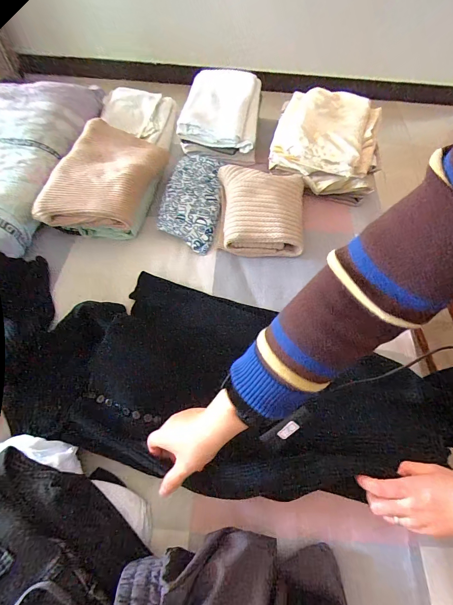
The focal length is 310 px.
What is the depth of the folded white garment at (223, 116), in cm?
82.4
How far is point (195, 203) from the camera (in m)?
0.710
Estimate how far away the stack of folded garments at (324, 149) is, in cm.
77.8
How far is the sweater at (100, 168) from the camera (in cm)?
67.9
